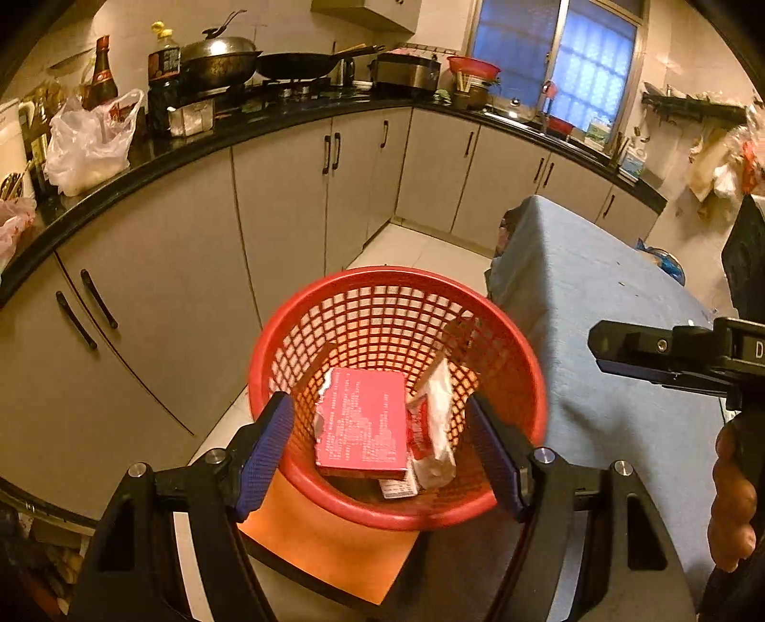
Operator: which is nearer, the red box or the blue-covered desk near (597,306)
Robot: The red box
Operator: Jaw opening for the red box in cm? Roughly is fine.
Robot: 8cm
Operator: Depth to the white-and-red wet-wipe packet, please. Report lengths in cm. Roughly is fine.
Robot: 24cm
Operator: Range to the red basket in cm? Roughly is fine.
Robot: 26cm
